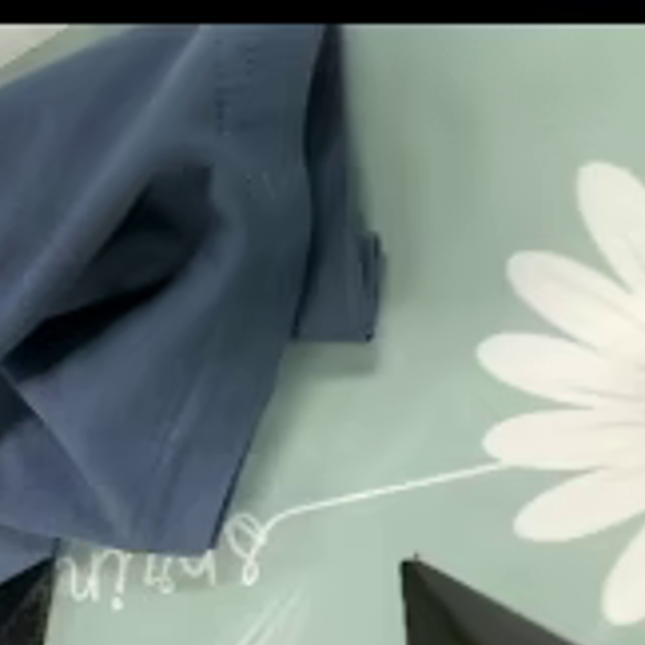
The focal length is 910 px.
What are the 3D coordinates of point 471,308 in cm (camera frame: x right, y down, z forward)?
(3.5, -0.3, 22.4)

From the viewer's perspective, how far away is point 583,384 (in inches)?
8.64

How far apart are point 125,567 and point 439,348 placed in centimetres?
12.2

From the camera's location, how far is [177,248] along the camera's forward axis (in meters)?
0.23

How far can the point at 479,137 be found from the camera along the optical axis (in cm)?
21.4

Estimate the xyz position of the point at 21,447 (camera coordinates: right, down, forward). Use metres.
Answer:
(-0.091, 0.038, 0.267)

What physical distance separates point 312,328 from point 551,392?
2.35 inches

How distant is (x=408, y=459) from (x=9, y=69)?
0.15m

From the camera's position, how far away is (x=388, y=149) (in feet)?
0.72

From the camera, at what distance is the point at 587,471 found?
0.736 feet

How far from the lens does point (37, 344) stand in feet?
0.81

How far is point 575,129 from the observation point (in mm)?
208

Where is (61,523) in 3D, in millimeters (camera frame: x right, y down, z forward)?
(-78, 60, 262)

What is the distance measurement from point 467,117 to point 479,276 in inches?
1.42

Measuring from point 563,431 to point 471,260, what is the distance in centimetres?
4.6

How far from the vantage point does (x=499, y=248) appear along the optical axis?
8.59 inches

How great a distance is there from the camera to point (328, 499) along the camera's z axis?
0.812 ft
